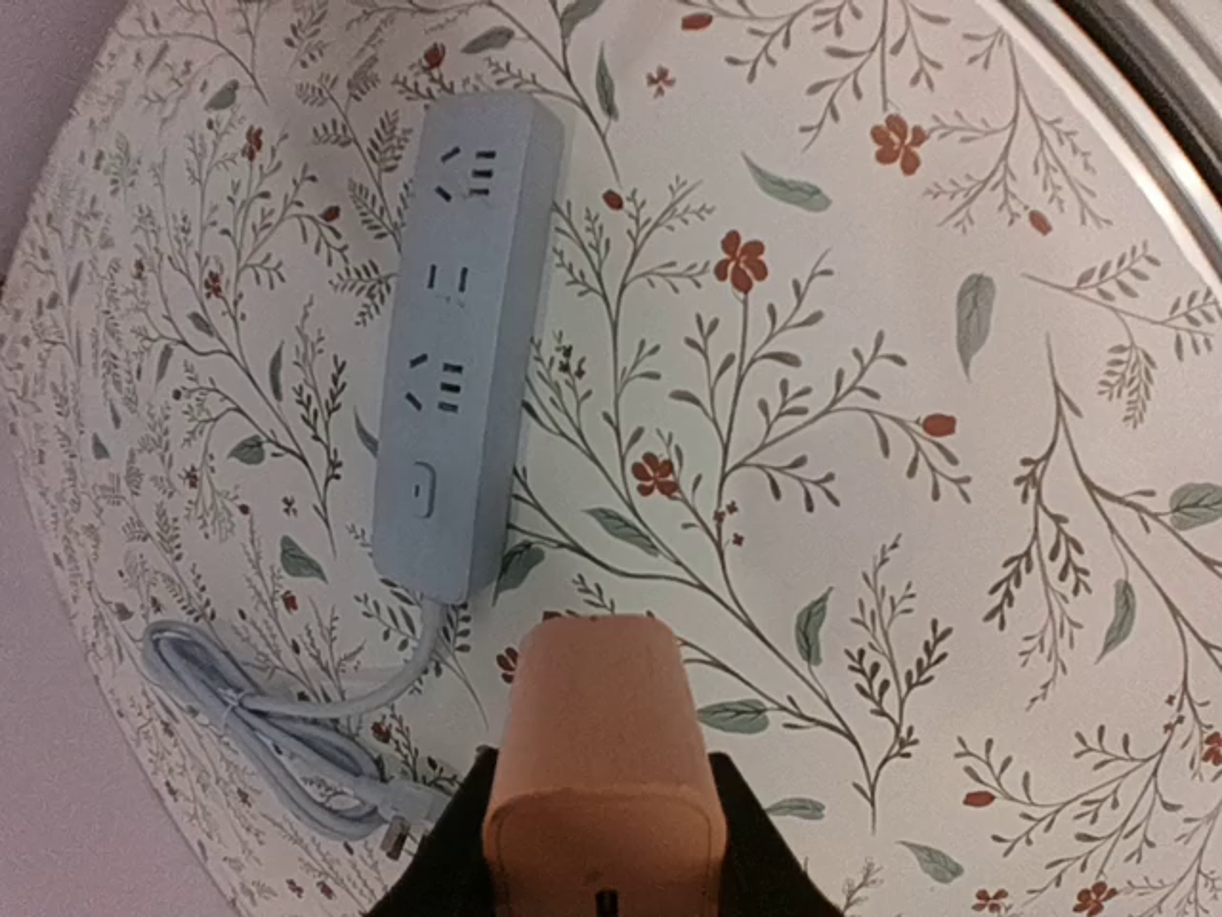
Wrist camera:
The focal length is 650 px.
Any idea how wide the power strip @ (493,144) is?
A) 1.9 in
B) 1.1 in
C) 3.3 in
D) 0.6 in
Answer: A)
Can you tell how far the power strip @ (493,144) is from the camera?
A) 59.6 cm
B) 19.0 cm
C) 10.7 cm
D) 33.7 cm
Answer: B)
